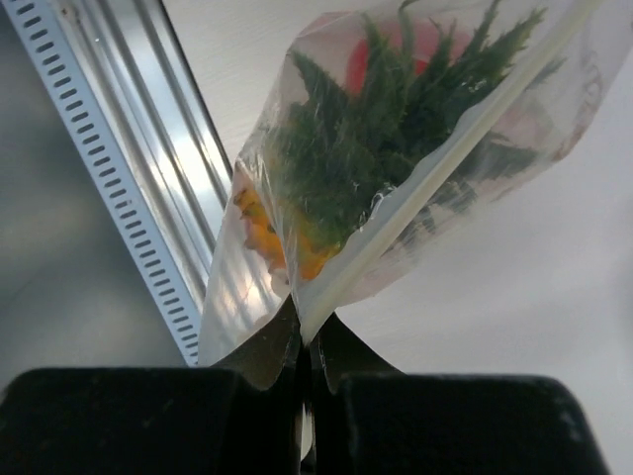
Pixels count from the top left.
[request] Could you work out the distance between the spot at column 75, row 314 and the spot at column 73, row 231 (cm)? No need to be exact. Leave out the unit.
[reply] 9
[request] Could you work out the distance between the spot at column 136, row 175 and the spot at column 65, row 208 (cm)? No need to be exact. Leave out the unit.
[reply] 9
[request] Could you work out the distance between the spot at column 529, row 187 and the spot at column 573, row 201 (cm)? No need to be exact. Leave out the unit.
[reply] 4
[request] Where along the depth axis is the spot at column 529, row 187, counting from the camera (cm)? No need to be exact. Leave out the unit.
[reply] 36
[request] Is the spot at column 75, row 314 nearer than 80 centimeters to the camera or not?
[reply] yes
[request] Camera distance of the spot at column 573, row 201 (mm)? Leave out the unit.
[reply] 360
